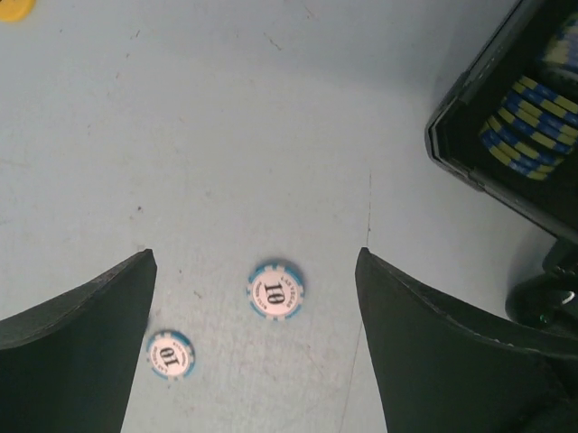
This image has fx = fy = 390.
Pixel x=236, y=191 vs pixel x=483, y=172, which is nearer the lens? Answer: pixel x=483, y=172
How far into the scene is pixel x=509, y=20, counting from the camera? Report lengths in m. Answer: 0.217
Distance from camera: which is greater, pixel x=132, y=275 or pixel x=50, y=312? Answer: pixel x=132, y=275
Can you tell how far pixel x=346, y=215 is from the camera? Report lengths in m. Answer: 0.261
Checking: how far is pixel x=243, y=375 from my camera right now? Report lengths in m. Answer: 0.292
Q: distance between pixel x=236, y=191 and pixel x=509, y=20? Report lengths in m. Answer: 0.186
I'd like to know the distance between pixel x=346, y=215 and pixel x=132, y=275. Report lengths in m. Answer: 0.168
